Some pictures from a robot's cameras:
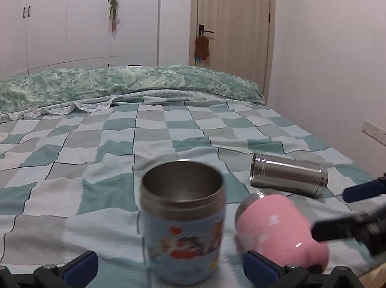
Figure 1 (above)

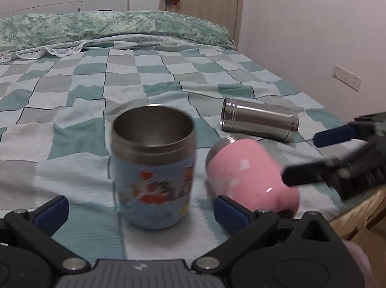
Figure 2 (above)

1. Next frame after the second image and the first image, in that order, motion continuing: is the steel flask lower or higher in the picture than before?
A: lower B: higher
A
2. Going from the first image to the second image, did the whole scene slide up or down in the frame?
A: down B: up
B
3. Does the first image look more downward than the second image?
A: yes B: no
B
